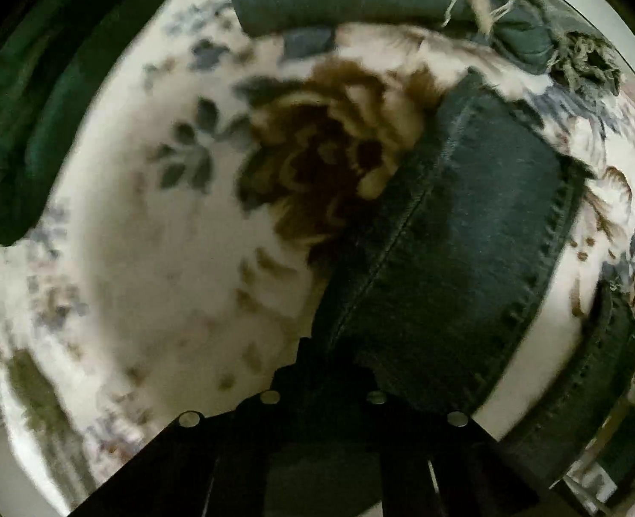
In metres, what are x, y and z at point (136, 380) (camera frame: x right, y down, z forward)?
(-0.122, 0.079, 0.131)

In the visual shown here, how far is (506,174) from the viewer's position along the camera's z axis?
0.326 ft

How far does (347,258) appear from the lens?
106 mm

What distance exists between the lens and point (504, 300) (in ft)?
0.337

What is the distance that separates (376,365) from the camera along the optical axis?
10.6 centimetres

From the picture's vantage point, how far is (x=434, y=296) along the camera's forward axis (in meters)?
0.105

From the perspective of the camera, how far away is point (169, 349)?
12.4cm

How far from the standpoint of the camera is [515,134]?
0.097m

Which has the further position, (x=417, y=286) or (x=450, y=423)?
(x=417, y=286)

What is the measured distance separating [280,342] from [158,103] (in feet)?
0.529

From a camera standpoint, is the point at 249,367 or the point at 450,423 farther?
the point at 249,367

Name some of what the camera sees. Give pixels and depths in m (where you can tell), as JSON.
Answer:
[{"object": "blanket", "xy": [152, 265], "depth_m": 0.123}, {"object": "teal fringed cloth", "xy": [367, 8]}, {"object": "pant leg", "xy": [452, 243], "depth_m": 0.104}]

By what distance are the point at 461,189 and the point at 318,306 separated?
0.268 ft

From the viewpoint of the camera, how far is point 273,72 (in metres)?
0.109

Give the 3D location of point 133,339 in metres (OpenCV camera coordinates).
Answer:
(-0.115, 0.047, 0.128)

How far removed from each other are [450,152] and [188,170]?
126 mm

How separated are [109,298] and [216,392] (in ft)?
0.311

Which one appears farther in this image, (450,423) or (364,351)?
(364,351)
